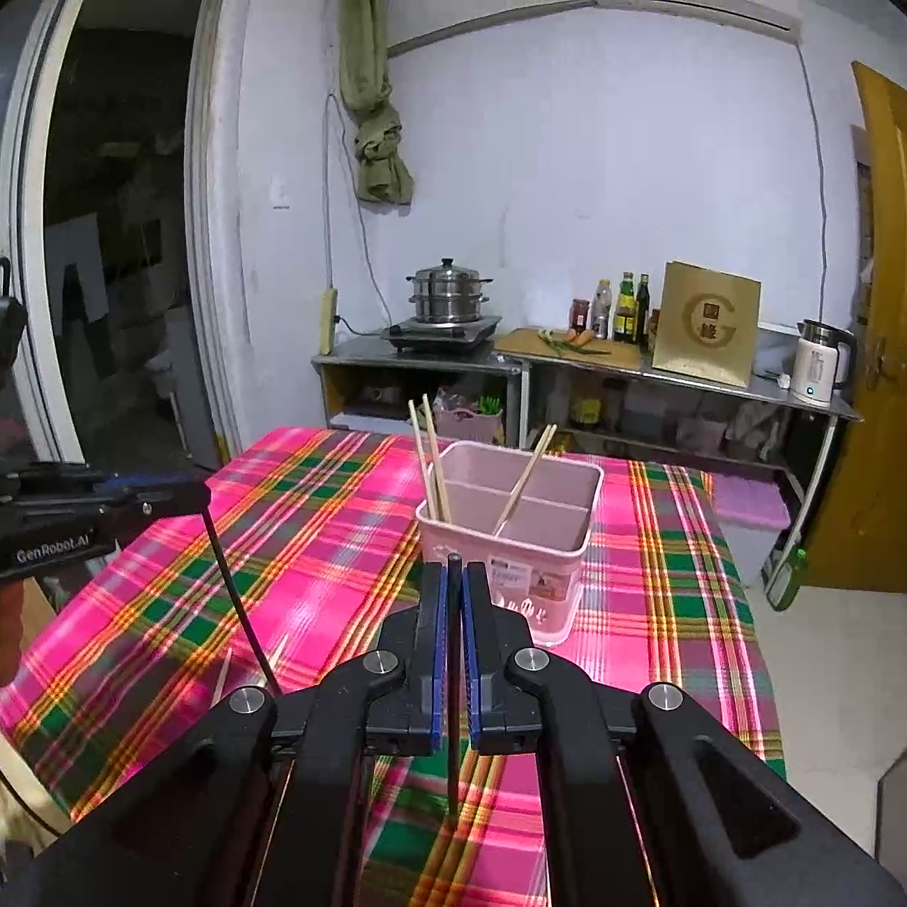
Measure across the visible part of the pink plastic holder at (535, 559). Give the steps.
Physical size ≈ 13.6 cm
Opposite edges: (420, 528), (584, 557)
Size in the image = sqrt((584 - 420)^2 + (557 - 528)^2) = 167 px
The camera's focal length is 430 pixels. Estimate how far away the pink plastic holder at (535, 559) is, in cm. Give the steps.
Depth = focal length * physical size / size in the image = 430 * 13.6 / 167 = 35.0 cm
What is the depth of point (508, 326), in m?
1.618
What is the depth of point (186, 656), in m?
0.334
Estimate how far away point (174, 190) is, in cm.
191.1
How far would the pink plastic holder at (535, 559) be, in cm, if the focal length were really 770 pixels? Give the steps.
Depth = focal length * physical size / size in the image = 770 * 13.6 / 167 = 62.7 cm
